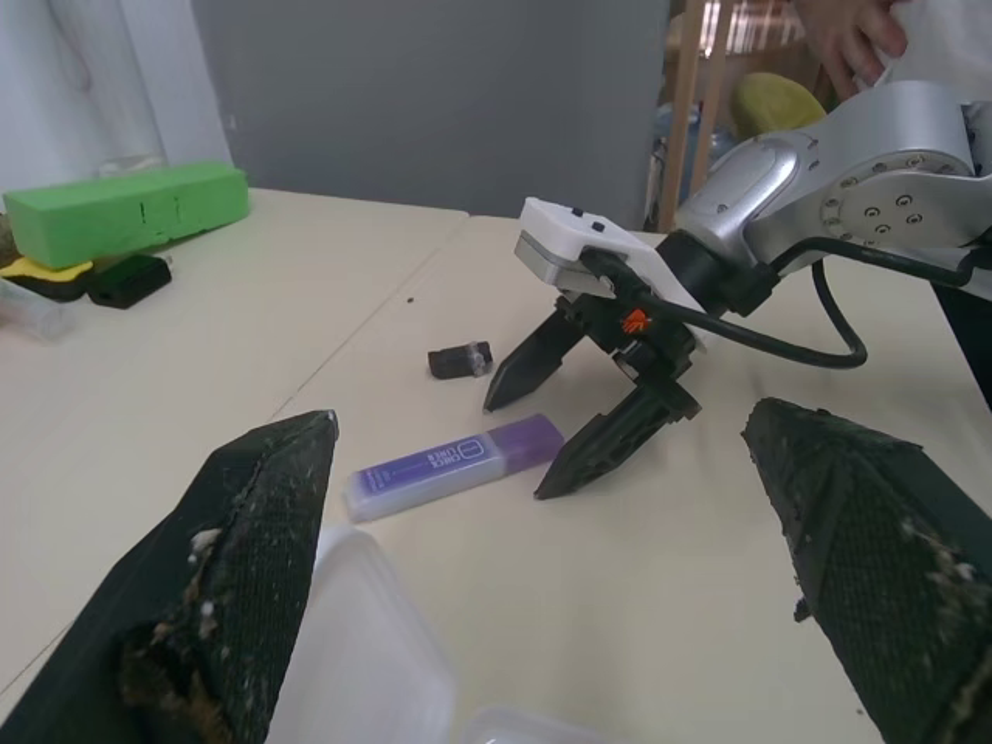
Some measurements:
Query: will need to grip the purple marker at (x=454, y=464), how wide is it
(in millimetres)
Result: 25 millimetres
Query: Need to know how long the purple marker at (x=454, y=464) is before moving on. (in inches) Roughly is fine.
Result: 4 inches
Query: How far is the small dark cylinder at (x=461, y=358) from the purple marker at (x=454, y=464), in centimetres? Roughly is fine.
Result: 9 centimetres
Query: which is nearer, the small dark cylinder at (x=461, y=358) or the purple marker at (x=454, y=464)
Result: the purple marker
